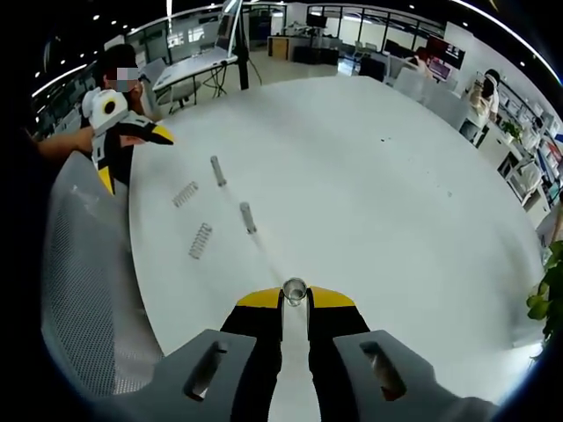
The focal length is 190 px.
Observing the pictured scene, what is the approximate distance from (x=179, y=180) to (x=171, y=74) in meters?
0.418

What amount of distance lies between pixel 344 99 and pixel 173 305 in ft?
2.327

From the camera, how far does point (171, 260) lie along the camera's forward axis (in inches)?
8.76

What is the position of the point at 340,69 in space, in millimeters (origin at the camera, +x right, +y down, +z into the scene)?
(1317, -3511, 3727)

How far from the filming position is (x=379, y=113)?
51.1 centimetres

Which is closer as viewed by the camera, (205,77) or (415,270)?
(415,270)

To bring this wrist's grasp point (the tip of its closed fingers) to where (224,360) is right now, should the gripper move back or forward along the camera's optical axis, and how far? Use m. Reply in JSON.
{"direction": "back", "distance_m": 0.084}

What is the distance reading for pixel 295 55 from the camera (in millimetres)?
3836

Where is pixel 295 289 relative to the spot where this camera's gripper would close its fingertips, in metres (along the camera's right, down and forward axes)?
(0.000, -0.005, -0.006)

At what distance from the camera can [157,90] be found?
1.148 ft

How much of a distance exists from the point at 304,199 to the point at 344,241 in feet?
0.297

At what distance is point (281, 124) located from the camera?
425mm

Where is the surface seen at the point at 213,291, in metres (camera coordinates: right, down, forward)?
(-0.096, 0.107, 0.205)

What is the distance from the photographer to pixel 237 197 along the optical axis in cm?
29.1

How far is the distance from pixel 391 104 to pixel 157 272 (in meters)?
0.881

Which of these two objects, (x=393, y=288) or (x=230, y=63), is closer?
(x=393, y=288)

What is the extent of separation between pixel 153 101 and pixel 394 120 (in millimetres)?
2270

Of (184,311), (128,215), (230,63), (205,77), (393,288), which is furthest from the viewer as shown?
(205,77)

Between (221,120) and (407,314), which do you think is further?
(221,120)

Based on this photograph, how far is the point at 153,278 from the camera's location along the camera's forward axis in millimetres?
203

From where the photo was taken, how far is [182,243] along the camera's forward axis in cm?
24.1

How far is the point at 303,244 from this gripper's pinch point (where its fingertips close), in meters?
0.124

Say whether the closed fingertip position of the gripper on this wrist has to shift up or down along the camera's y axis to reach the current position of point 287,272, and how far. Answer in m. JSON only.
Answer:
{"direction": "down", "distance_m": 0.022}

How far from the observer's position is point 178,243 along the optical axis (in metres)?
0.240

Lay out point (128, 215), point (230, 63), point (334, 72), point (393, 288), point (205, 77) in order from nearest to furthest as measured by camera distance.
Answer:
point (393, 288)
point (128, 215)
point (230, 63)
point (205, 77)
point (334, 72)

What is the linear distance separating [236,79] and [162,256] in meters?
3.505

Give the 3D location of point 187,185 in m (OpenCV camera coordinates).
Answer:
(-0.186, -0.038, 0.304)
